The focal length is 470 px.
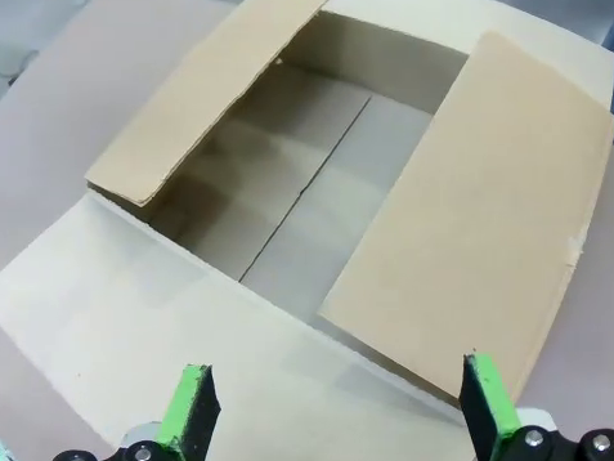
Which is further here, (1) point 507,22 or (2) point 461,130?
(1) point 507,22

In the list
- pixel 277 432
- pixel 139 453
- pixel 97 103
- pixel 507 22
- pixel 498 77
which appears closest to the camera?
pixel 139 453

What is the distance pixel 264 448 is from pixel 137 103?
443 millimetres

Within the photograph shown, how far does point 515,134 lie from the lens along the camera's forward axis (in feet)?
0.908

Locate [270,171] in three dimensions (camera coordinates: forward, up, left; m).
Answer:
(0.445, 0.056, 0.035)

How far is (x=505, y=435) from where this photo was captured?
0.096 m

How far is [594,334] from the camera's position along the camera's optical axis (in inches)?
12.92

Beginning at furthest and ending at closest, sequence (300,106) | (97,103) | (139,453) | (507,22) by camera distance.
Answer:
(97,103) > (300,106) > (507,22) > (139,453)

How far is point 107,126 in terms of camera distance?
0.525m

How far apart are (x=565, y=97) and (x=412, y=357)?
21.6 cm

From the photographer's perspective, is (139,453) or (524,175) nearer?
(139,453)

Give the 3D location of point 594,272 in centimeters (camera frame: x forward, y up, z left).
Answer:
(34.9, -3.5, -24.8)

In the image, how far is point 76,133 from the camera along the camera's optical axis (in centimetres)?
53.5

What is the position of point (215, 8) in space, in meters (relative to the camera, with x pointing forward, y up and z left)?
(0.581, 0.304, 0.126)

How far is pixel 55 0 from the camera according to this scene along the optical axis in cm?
244.2

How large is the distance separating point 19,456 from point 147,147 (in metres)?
0.349

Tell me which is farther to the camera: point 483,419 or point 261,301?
point 261,301

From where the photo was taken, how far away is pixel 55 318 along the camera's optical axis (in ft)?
0.931

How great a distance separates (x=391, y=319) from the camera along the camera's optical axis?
0.239 meters

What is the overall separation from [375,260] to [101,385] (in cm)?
18.1

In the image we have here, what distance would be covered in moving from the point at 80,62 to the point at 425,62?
497 mm

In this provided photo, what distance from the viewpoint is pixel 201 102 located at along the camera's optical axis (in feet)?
1.051

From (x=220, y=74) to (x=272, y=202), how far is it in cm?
13.8
